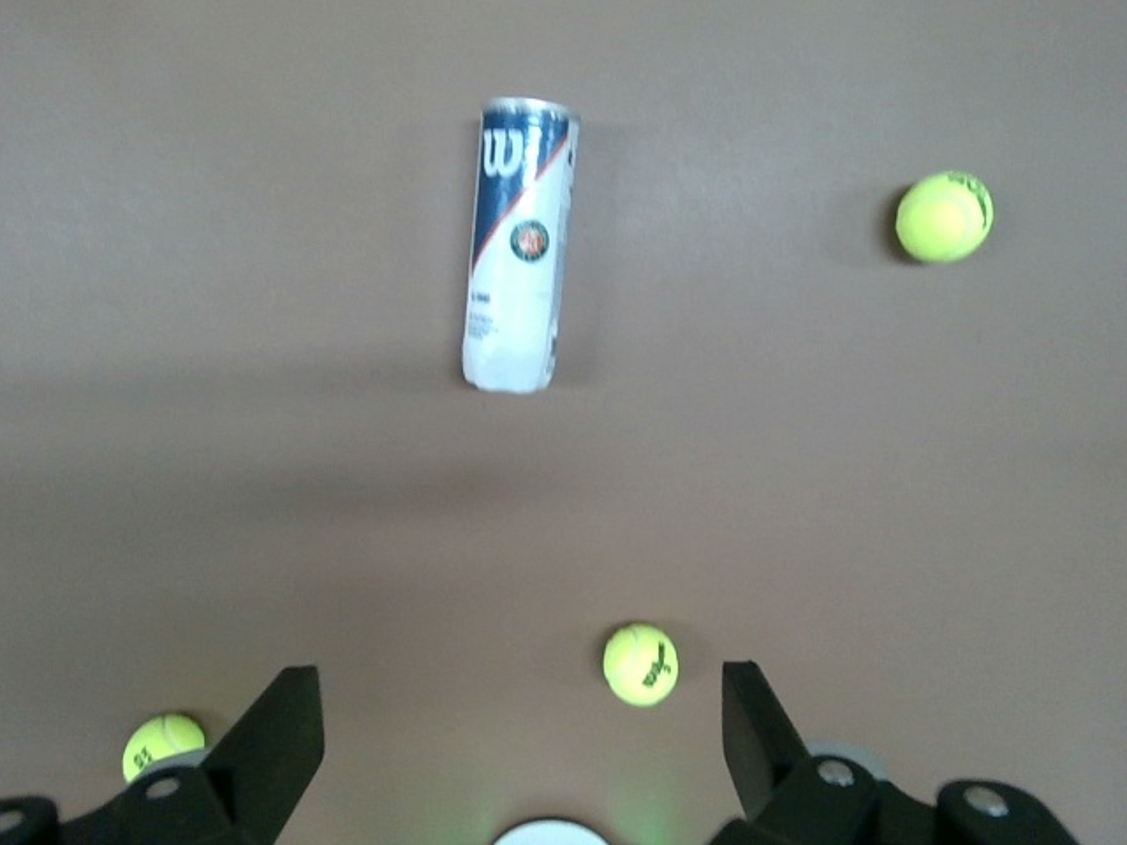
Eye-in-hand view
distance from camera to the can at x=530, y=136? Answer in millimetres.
483 mm
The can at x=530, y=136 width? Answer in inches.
2.7 in
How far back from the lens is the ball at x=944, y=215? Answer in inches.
19.7 in
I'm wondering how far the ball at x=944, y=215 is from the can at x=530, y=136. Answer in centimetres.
31.0 cm
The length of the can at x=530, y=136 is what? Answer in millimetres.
212 mm
